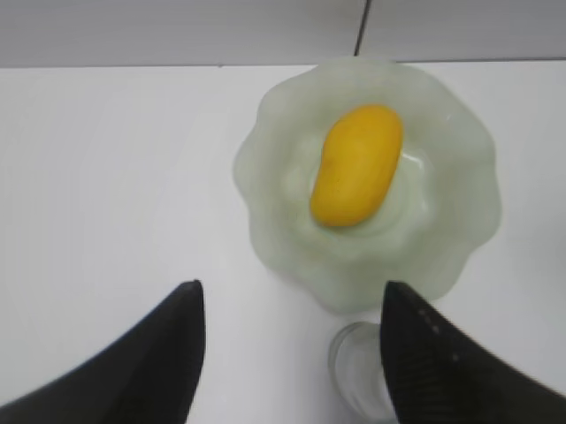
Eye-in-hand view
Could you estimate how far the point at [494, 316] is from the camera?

14.3in.

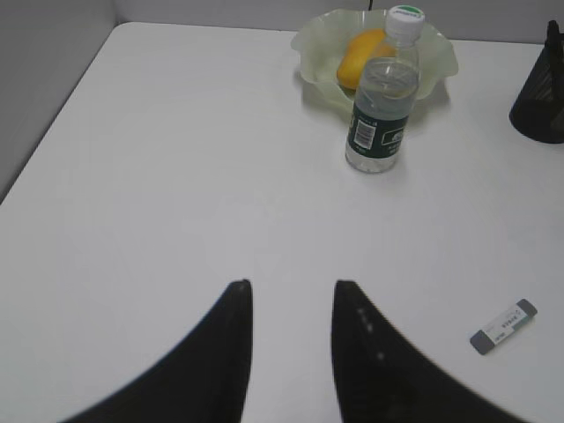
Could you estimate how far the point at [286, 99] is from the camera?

22.6in.

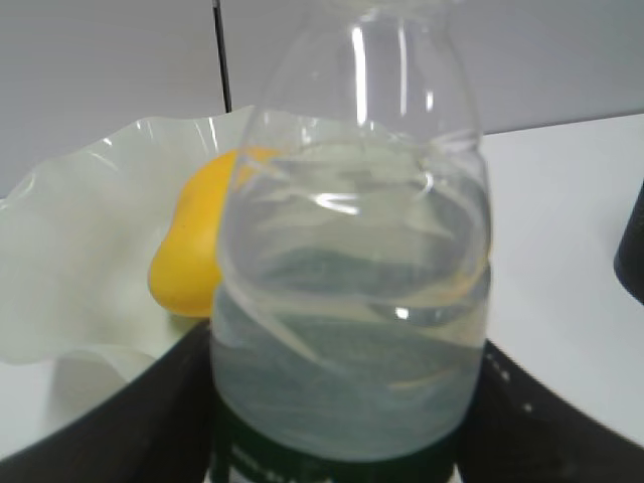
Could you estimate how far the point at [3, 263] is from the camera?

7.4in.

